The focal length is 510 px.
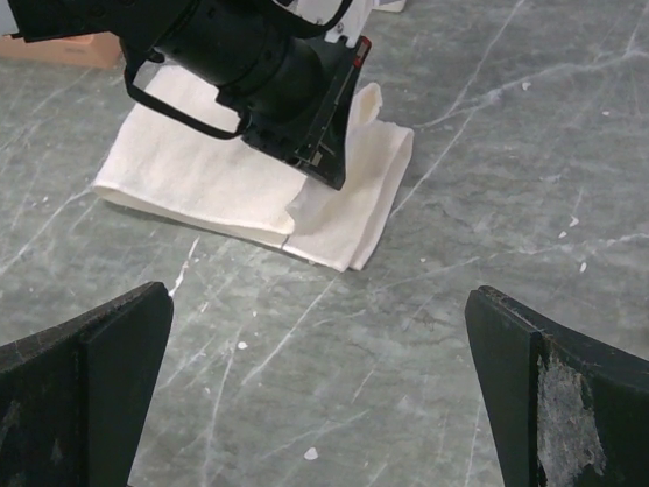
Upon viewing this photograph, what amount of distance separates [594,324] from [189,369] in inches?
13.17

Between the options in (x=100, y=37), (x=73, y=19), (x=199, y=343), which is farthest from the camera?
(x=100, y=37)

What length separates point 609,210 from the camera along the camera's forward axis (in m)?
0.418

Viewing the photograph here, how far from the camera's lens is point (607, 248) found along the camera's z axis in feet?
1.335

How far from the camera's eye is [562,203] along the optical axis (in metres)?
0.429

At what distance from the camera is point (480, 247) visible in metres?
0.429

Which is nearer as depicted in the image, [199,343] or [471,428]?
[471,428]

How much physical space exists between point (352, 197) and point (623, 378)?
0.399 metres

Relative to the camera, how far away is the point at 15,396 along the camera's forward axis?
81 mm

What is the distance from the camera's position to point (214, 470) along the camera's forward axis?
40.5 centimetres

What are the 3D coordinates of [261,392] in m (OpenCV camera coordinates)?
(-0.052, 0.123, 0.421)

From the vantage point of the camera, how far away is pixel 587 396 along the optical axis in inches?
3.04

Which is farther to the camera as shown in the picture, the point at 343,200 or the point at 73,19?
the point at 343,200

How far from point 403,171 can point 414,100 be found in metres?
0.082

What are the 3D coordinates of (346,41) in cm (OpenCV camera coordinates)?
(1.5, -13.5, 33.5)

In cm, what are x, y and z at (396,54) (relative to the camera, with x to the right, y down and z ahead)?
(7.6, -19.9, 52.5)

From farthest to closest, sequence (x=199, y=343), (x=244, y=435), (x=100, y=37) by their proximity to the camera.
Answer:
(x=100, y=37) > (x=199, y=343) > (x=244, y=435)

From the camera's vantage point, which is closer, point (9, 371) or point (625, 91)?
point (9, 371)

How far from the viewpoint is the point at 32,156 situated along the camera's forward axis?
0.573 meters

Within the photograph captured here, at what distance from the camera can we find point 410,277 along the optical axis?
0.432 metres

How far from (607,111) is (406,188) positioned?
198mm

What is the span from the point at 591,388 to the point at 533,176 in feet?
1.323

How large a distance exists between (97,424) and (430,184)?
392 millimetres
